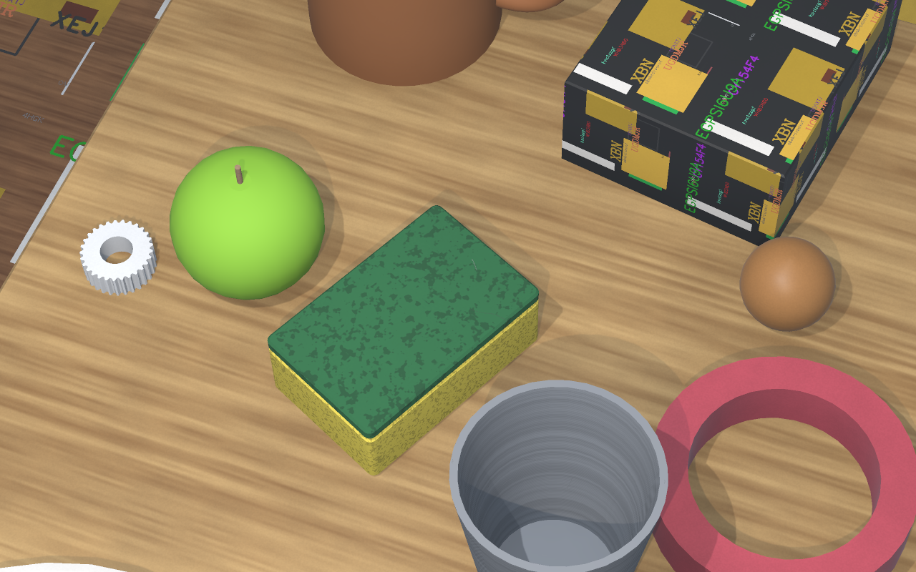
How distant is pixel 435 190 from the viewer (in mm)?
949

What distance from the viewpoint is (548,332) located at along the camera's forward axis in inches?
35.76

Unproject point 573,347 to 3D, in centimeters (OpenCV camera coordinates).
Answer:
(4.9, 2.6, 90.4)

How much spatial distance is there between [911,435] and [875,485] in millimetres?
37

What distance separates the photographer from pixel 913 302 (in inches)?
35.95

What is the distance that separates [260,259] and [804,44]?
251 millimetres

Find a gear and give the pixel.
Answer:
(111, 244)

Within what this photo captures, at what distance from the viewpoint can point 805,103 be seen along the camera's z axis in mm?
901

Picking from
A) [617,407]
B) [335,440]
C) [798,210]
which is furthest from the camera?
[798,210]

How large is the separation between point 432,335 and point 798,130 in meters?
0.177

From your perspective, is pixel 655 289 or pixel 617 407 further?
pixel 655 289

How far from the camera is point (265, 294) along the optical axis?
2.940ft

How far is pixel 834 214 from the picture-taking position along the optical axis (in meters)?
0.938

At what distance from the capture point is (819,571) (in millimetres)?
820

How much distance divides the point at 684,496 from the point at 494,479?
7.8 centimetres

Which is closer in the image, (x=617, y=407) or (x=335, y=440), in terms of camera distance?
(x=617, y=407)

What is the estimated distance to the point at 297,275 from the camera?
2.935 feet

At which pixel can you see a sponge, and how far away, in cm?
(404, 338), 86.3 cm

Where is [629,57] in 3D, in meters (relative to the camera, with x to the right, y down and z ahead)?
(0.074, -0.098, 0.916)
